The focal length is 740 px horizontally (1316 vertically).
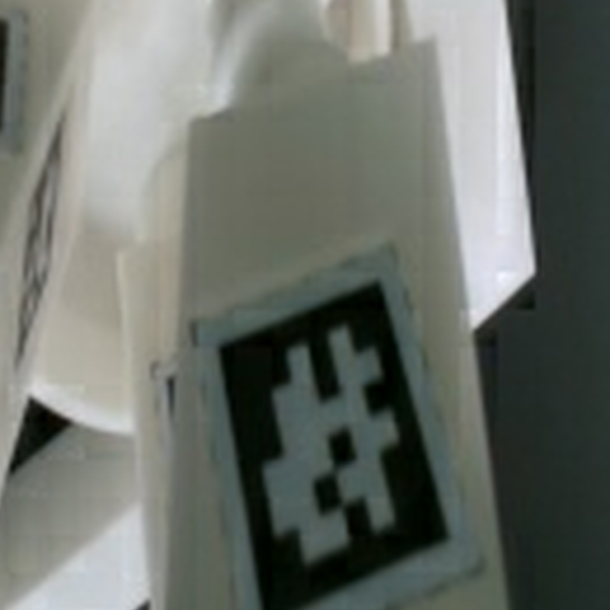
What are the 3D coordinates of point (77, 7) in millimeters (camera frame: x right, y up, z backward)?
(-42, 31, -134)

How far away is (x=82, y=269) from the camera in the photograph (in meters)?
0.185

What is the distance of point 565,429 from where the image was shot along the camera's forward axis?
0.275 m

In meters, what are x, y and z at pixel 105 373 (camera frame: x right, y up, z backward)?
(-0.050, -0.010, -0.183)

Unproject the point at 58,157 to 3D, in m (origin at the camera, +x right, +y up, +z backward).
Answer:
(-0.044, 0.015, -0.130)

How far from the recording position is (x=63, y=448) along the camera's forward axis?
8.48 inches

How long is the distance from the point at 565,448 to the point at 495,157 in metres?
0.119

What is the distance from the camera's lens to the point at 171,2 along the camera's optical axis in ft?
0.566

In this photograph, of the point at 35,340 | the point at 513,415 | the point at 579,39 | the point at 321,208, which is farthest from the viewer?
the point at 513,415

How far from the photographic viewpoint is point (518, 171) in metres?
0.188

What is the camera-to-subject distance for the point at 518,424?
26.8cm

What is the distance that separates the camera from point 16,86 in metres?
0.114

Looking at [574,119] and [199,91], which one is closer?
[199,91]

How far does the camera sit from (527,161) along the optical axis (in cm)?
22.6

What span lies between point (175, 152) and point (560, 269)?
132 mm

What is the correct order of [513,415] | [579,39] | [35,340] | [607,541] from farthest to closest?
[607,541] > [513,415] > [579,39] > [35,340]

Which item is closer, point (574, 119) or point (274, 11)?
point (274, 11)

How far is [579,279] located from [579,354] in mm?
20

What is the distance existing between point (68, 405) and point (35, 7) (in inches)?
2.57

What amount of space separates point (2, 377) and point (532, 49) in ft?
0.519

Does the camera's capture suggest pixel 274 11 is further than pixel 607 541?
No

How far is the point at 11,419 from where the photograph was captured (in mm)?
121

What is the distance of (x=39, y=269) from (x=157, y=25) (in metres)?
0.057
